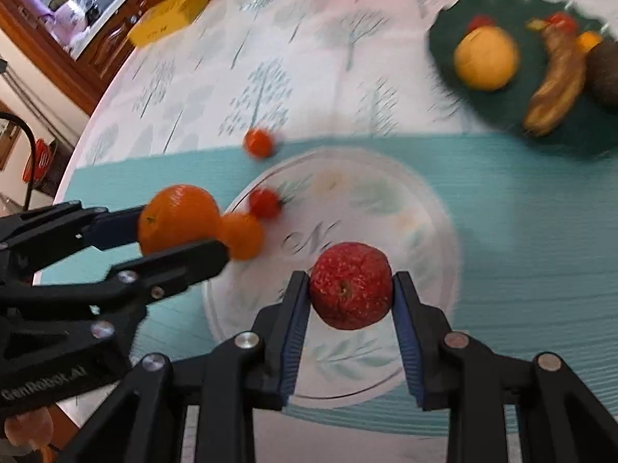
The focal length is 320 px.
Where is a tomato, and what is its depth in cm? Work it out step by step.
Location: (265, 203)
Edge pixels: (265, 187), (265, 221)
Apparent size = 221 - 187 = 34 px
Real size ~ 2.6 cm
Distance from the camera = focal length * real size / apparent size = 320 * 2.6 / 34 = 24.5 cm
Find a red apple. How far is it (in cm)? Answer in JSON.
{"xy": [352, 285], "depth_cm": 10.3}
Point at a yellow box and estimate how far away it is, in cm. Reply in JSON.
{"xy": [168, 15], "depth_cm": 47.4}
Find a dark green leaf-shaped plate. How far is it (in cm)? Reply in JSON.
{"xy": [603, 139], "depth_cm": 19.0}
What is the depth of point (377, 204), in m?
0.239
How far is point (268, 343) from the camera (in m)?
0.076
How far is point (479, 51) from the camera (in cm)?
22.1
